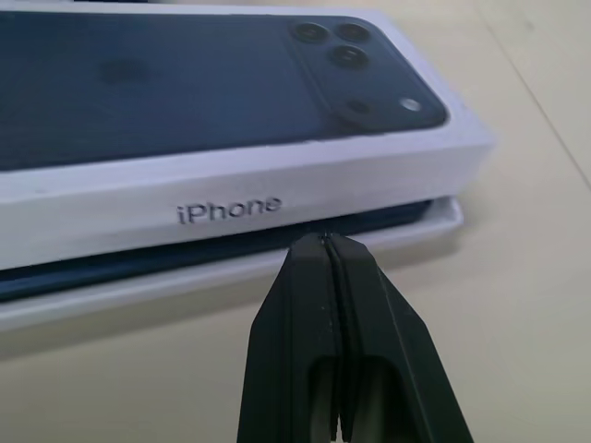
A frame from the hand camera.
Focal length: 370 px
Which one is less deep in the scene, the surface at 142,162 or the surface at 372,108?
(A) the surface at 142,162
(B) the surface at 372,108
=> (A) the surface at 142,162
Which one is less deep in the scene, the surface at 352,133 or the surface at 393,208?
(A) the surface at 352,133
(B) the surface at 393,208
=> (A) the surface at 352,133
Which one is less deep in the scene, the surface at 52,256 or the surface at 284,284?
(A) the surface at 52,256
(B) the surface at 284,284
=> (B) the surface at 284,284
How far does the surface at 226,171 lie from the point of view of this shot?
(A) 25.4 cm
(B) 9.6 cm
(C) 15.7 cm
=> (B) 9.6 cm
